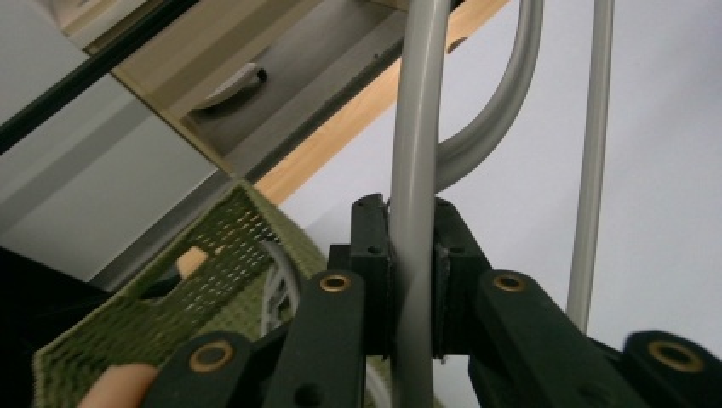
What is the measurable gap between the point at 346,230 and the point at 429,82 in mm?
365

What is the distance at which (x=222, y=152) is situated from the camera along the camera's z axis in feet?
5.602

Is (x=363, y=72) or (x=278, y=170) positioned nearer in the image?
(x=278, y=170)

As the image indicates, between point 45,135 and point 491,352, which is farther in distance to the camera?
point 45,135

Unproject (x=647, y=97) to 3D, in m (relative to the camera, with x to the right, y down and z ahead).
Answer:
(0.298, -0.111, 0.382)

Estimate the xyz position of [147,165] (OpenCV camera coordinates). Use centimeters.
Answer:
(-78.5, -14.0, 134.6)

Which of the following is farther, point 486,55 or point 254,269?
point 486,55

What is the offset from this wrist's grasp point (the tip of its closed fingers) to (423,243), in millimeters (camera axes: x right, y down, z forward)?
(4, 1, -32)

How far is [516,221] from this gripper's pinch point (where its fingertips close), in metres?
0.291

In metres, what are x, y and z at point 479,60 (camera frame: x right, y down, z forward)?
(0.161, -0.197, 0.505)

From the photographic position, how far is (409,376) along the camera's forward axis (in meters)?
0.081

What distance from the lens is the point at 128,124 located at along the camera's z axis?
1251mm

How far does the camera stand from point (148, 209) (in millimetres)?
1419

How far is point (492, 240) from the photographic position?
14.36 inches

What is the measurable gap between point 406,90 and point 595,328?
0.304 m

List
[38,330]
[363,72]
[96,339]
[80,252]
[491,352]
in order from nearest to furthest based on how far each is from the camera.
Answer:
[491,352]
[96,339]
[38,330]
[80,252]
[363,72]

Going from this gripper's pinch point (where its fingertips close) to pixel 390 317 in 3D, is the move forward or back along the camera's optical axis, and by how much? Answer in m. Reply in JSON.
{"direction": "back", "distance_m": 0.031}

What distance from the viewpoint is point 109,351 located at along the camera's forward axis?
0.386m

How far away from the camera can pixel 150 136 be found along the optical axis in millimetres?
1312

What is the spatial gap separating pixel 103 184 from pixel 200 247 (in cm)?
115.7

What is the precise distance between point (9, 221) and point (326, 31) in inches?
60.39

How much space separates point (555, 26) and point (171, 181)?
1379 millimetres

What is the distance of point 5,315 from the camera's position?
98.7cm

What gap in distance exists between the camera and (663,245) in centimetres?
30.6

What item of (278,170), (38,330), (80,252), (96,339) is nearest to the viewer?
(96,339)

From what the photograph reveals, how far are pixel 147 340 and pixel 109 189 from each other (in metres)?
1.125

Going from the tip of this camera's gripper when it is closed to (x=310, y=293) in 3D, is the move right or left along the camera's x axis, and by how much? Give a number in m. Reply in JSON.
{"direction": "left", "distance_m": 0.019}
